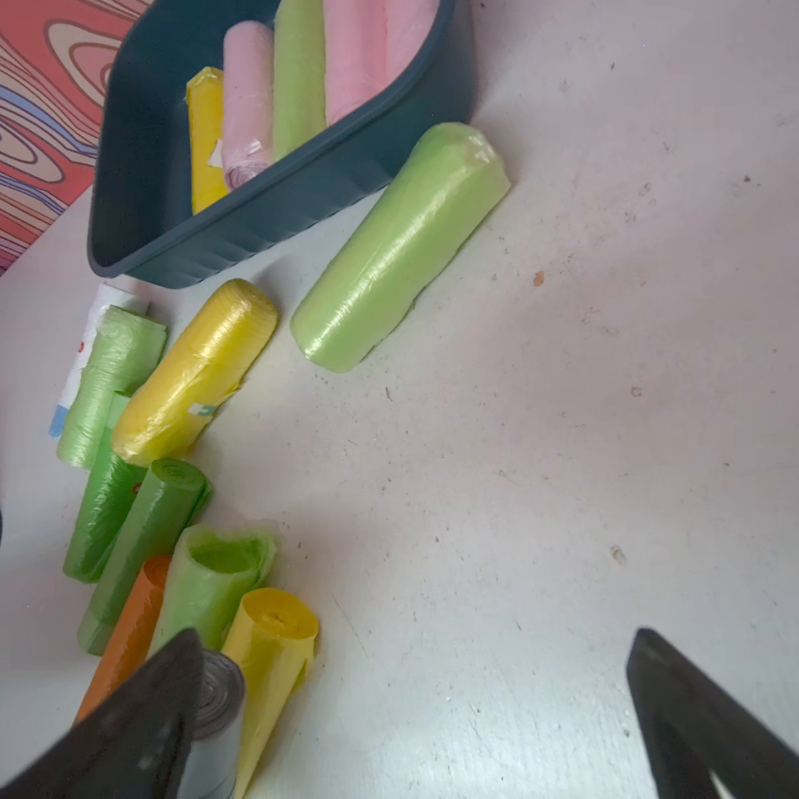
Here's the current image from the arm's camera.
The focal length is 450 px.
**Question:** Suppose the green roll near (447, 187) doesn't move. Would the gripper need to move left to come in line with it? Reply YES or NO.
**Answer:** NO

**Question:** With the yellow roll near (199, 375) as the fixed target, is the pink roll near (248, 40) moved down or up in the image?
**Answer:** down

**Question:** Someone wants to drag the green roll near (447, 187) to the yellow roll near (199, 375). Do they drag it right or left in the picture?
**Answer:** left

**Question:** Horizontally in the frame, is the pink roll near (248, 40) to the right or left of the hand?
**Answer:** left

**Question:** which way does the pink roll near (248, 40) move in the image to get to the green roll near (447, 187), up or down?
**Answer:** down

